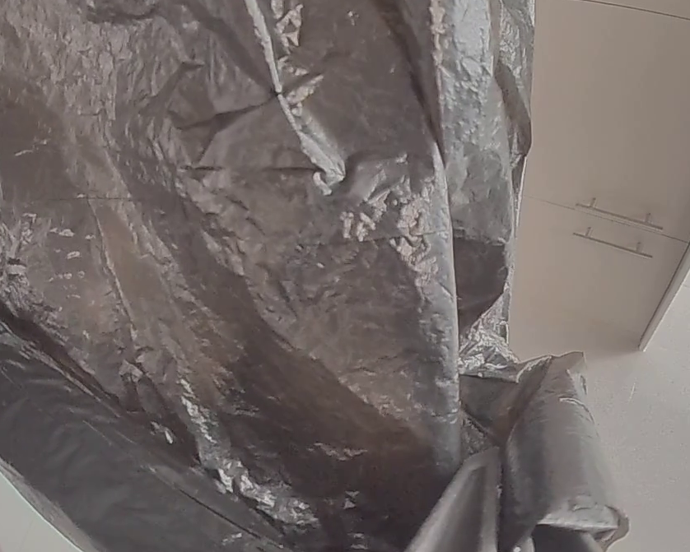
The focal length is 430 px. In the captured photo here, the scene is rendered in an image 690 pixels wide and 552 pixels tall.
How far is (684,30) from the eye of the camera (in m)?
0.31

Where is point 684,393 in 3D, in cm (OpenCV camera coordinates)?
(72.9, 28.8, 73.2)

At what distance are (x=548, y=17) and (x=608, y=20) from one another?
75 mm

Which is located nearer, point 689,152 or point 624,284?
point 689,152

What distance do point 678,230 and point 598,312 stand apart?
1.178ft

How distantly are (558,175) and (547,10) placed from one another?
0.921ft

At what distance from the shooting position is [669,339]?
2.665 ft

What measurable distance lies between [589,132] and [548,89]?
86 millimetres

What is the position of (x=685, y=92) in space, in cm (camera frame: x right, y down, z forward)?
(38.4, -21.9, 36.1)

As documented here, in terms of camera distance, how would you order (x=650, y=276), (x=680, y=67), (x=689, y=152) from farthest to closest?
(x=650, y=276)
(x=689, y=152)
(x=680, y=67)

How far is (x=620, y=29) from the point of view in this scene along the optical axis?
0.36 metres

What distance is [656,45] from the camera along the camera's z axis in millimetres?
346

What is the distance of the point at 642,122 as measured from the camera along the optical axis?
1.424 feet

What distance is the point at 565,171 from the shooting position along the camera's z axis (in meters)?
0.59

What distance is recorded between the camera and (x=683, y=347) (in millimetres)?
787

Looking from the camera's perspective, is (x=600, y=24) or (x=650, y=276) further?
(x=650, y=276)

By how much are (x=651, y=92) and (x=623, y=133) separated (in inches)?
3.21

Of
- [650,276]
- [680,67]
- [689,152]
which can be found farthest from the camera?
[650,276]

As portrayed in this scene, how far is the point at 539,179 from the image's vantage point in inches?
25.35

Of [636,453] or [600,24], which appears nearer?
[600,24]

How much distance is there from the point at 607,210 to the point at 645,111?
0.702 feet

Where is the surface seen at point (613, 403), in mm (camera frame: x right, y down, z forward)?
(572, 301, 801)

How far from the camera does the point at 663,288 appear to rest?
64.7 centimetres
